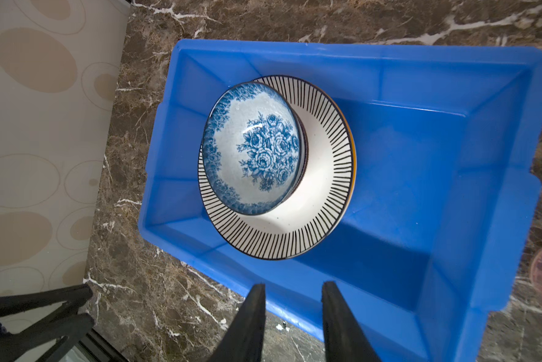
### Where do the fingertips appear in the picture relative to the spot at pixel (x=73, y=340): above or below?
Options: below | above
above

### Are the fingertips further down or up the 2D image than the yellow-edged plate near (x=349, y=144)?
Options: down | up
down

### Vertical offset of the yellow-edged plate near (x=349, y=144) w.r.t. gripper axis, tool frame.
20mm up

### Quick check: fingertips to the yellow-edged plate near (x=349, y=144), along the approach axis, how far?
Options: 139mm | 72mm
139mm

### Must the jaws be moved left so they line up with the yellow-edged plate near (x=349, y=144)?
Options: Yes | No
No

